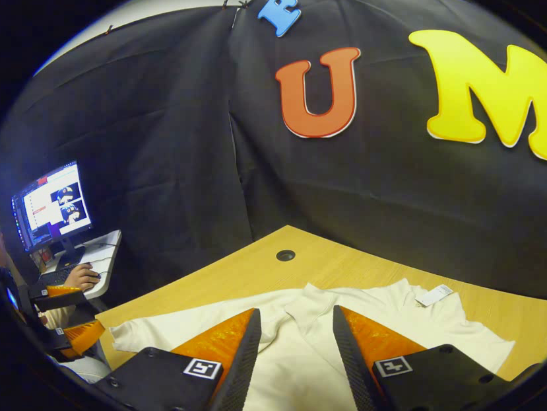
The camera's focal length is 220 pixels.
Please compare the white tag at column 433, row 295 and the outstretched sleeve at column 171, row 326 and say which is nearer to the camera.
The white tag is the nearer one.
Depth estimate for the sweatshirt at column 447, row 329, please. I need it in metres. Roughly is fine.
Close to 0.22 m.
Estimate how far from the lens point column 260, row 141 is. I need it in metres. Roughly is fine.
0.73 m.
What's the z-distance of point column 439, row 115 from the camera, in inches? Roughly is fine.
I'd estimate 11 in.
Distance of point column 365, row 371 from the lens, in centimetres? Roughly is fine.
6 cm from the camera.
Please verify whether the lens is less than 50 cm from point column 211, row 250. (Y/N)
N
